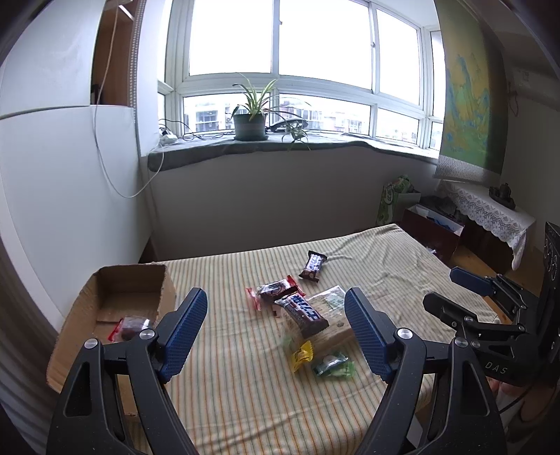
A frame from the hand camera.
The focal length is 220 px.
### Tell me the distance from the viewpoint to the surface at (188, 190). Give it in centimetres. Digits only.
77.3

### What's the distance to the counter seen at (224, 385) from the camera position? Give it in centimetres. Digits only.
21.7

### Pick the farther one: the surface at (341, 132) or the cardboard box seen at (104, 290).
surface at (341, 132)

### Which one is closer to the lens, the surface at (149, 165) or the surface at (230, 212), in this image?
surface at (149, 165)

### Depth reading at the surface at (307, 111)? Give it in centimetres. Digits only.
145.5

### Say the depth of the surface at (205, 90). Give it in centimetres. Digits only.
118.1

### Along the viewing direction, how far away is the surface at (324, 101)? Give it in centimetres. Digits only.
143.5

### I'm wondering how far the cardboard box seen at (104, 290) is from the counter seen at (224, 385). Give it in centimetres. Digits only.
29.5

